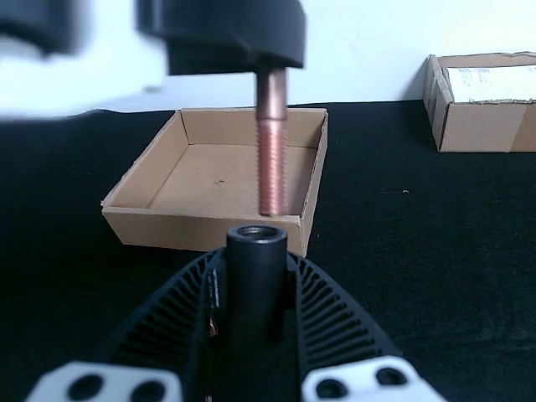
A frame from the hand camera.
<question>Pick up or down. In the frame, which way is the cardboard box located at x=188, y=188 from the copper bolt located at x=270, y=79?
A. up
B. down</question>
<answer>B</answer>
<question>For the cardboard box located at x=188, y=188 to end up at the copper bolt, does it shift right or left?
A. left
B. right</question>
<answer>B</answer>
